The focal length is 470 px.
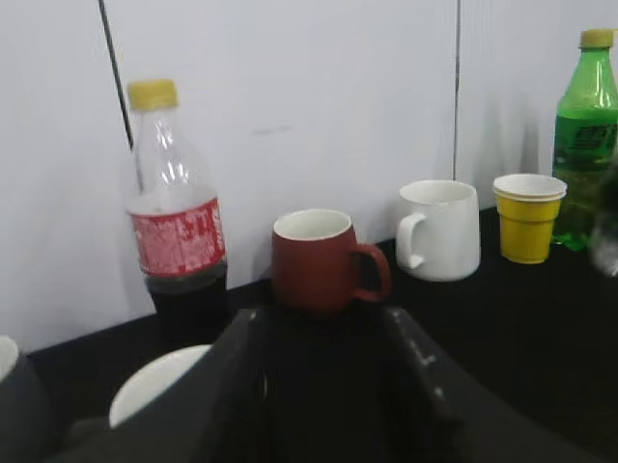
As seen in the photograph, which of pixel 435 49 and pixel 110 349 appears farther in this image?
pixel 435 49

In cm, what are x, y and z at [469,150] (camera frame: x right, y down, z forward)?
(22.1, -8.9, 65.5)

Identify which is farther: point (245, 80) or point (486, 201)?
point (486, 201)

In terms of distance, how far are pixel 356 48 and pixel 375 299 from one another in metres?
0.275

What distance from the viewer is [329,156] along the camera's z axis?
21.71 inches

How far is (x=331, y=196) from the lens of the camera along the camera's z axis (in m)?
0.568

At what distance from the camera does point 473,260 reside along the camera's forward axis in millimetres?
516

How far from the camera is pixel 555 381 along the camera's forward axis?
0.353 metres

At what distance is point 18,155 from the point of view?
40.3cm

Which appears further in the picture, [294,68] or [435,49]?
[435,49]

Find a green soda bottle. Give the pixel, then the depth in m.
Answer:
(584, 135), 0.517 m

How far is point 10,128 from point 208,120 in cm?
16.6

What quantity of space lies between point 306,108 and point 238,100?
0.079m

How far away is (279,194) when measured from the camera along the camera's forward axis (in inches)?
20.99

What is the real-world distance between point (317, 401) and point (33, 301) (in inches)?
10.98

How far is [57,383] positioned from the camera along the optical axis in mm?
402

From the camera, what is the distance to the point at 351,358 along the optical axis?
398 millimetres

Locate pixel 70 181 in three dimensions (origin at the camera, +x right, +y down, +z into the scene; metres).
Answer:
(-0.212, -0.030, 0.427)
